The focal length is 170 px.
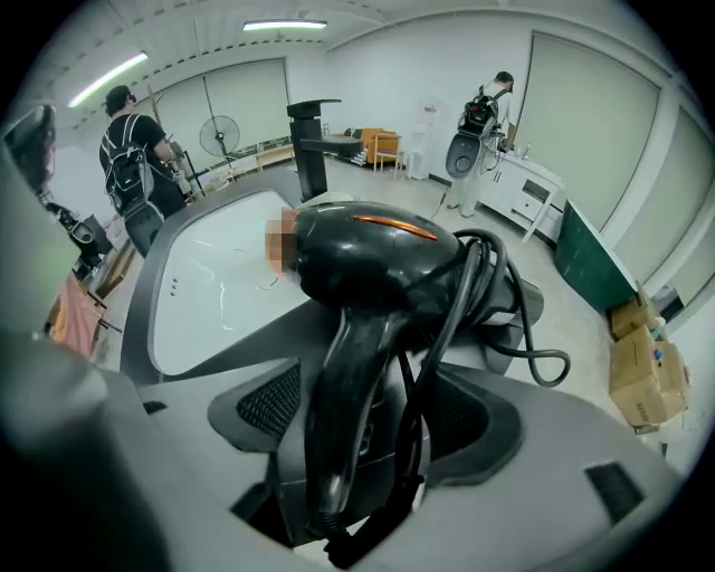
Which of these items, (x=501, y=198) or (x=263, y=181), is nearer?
(x=263, y=181)

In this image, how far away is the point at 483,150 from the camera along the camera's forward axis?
108.0 cm

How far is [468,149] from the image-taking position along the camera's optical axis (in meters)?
1.154

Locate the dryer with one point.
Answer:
[368,251]

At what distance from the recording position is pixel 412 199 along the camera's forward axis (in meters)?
2.047

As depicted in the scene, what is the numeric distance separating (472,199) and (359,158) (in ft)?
7.152

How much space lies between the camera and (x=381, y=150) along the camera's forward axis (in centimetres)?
236.3

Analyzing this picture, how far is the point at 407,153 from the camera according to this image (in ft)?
7.916

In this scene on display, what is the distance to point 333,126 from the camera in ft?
11.517

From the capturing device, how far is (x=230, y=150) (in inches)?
105.47

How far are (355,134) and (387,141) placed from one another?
148.0 cm

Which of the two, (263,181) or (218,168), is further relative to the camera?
(218,168)

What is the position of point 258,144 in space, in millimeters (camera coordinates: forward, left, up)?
(3180, 2537, 3491)

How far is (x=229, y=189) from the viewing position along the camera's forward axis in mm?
467

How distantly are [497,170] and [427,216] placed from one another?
3.280 feet

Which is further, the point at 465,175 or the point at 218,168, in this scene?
the point at 218,168

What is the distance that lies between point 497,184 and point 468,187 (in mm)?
420

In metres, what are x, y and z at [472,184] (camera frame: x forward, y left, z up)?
(1.452, -1.197, 1.041)
